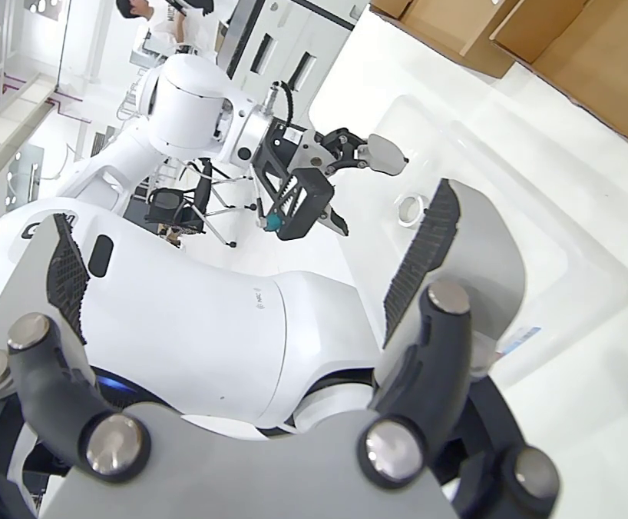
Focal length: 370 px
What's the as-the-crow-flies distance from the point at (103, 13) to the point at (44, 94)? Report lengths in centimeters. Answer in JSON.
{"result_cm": 161.0}
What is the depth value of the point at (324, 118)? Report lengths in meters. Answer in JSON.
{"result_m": 0.807}
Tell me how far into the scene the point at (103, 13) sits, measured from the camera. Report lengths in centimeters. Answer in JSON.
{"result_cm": 457.2}
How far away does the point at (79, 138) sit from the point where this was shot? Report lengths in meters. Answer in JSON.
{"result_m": 5.294}
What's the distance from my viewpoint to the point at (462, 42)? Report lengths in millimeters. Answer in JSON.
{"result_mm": 509}
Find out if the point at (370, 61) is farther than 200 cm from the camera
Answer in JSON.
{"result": false}
